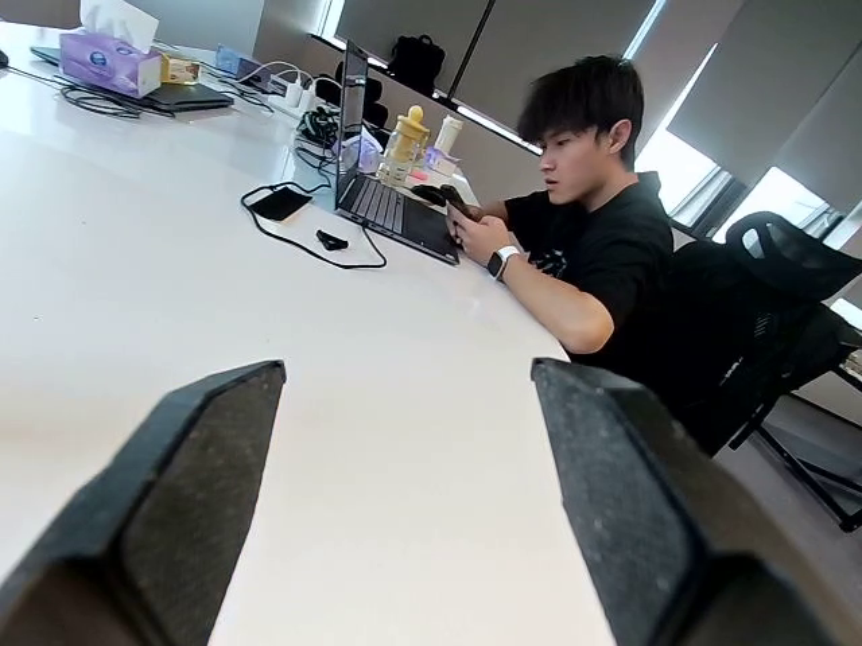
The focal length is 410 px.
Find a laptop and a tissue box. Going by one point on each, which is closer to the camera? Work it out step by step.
Laptop: at (369, 202), depth ≈ 69.1 cm
Tissue box: at (97, 59), depth ≈ 58.0 cm
Comparison: 58.0 < 69.1
Closer to the camera: tissue box
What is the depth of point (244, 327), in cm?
32.3
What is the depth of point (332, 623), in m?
0.19
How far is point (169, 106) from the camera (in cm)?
62.0
